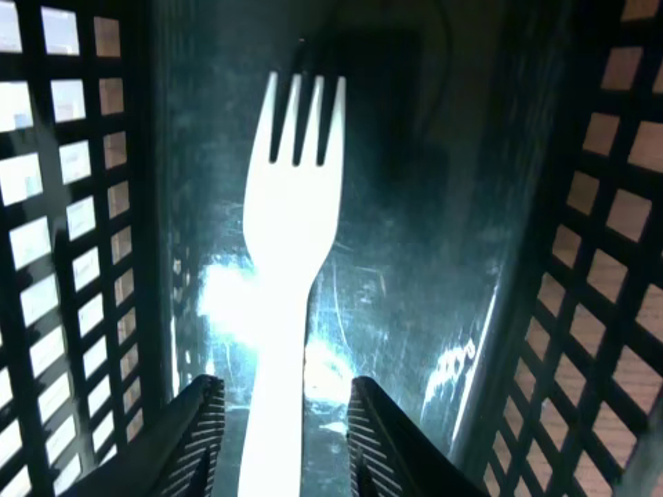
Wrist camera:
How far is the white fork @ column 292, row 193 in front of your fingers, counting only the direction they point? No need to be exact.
4 cm or so.
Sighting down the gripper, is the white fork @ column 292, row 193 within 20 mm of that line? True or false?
False.
